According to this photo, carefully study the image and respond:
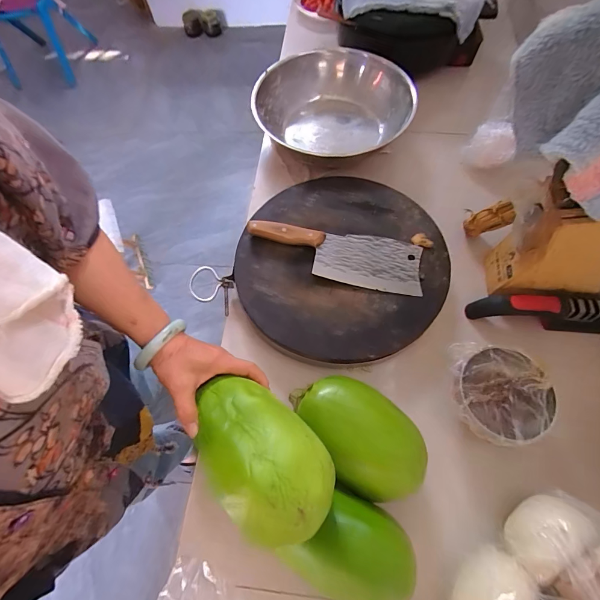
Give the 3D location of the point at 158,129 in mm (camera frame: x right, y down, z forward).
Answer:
(-749, -898, 1783)

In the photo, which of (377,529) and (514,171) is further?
(514,171)

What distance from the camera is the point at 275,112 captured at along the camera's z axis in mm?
726

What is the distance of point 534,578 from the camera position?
1.100ft

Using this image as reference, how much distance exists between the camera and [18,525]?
196mm

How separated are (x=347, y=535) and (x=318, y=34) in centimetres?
107.4

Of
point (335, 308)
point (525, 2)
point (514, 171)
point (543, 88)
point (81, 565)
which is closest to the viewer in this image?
point (543, 88)

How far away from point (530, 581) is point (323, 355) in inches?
12.33

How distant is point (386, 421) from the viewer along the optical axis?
37.5cm

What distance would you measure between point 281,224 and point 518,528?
19.18 inches

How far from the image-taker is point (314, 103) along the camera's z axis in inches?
30.32

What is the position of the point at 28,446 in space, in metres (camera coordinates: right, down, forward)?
(-0.156, 0.084, 0.194)

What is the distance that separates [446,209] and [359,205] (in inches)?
8.36

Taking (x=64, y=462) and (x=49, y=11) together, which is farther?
(x=49, y=11)

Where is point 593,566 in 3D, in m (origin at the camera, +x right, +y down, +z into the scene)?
(0.277, 0.252, 0.319)

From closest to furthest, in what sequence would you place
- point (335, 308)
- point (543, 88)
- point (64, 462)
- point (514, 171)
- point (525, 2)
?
point (64, 462), point (543, 88), point (335, 308), point (514, 171), point (525, 2)

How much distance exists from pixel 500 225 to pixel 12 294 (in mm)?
602

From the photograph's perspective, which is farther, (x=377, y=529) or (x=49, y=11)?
(x=49, y=11)

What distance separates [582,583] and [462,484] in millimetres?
147

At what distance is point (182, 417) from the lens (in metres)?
0.367

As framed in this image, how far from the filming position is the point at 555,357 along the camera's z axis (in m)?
0.515

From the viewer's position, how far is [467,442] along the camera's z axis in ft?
1.591

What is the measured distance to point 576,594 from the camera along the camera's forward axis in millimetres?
310
